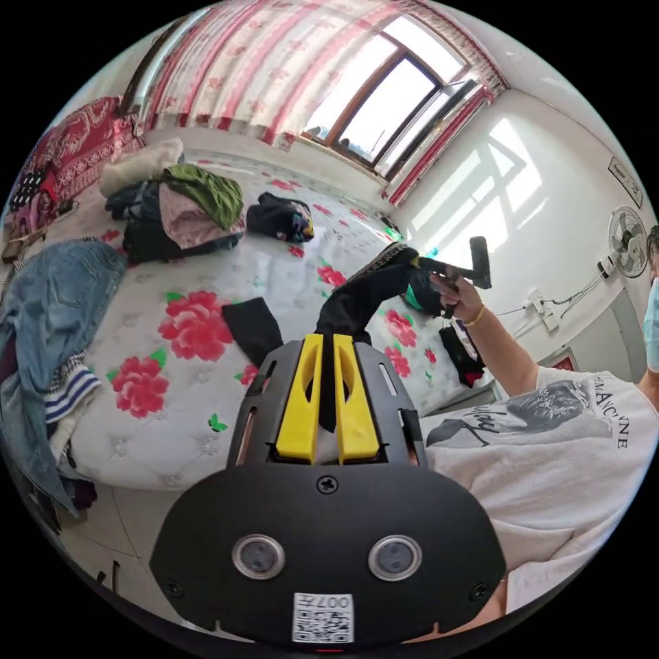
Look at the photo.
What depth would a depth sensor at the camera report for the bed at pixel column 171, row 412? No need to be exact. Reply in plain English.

From the look of it, the bed at pixel column 171, row 412 is 27 cm from the camera.

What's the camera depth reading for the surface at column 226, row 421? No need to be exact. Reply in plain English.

The estimated depth of the surface at column 226, row 421 from the camera is 31 cm.

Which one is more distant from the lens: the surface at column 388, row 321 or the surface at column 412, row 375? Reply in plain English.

Seen from the camera, of the surface at column 388, row 321 and the surface at column 412, row 375 the further one is the surface at column 388, row 321.

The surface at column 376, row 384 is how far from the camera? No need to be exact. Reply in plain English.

The surface at column 376, row 384 sits 9 cm from the camera.

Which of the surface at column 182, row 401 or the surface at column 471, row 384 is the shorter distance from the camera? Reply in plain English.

In this photo, of the surface at column 182, row 401 and the surface at column 471, row 384, the one closer to the camera is the surface at column 182, row 401.

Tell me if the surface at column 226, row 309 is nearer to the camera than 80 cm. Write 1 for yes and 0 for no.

1

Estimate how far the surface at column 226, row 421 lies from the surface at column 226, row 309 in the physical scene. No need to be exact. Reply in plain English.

The actual distance between the surface at column 226, row 309 and the surface at column 226, row 421 is close to 27 cm.

